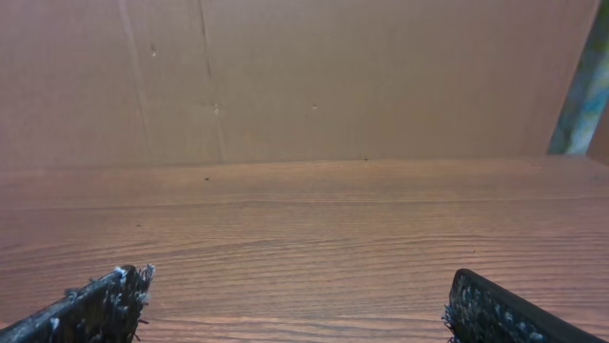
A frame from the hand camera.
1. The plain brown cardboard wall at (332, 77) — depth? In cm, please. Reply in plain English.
The camera sees the plain brown cardboard wall at (332, 77) at a depth of 58.2cm.
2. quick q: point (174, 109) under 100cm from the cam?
yes
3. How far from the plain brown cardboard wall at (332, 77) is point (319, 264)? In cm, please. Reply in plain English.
The direct distance between point (319, 264) and the plain brown cardboard wall at (332, 77) works out to 35.9cm.
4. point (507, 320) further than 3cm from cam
yes
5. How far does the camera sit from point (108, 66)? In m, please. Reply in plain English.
Point (108, 66) appears at a camera distance of 0.581m.
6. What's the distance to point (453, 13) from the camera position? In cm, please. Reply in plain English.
Measured from the camera, point (453, 13) is 53.2cm away.
